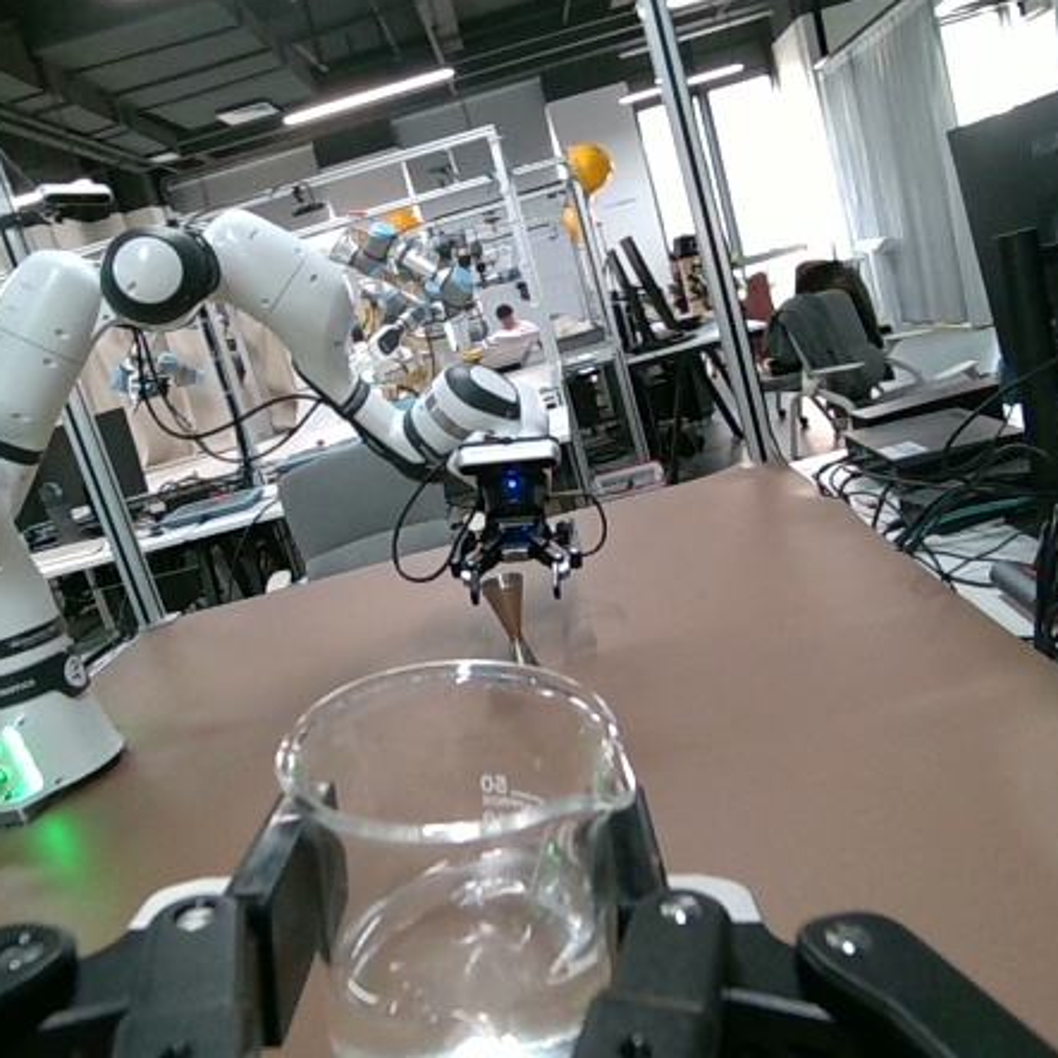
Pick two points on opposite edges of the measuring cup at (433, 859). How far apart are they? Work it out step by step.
Physical size ~ 4.2 cm
Opposite edges: (321, 859), (607, 859)
Size in pixels = 607 - 321 = 286 px
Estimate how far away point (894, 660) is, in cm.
81.1
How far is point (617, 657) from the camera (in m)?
0.98
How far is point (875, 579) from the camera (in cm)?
100.0
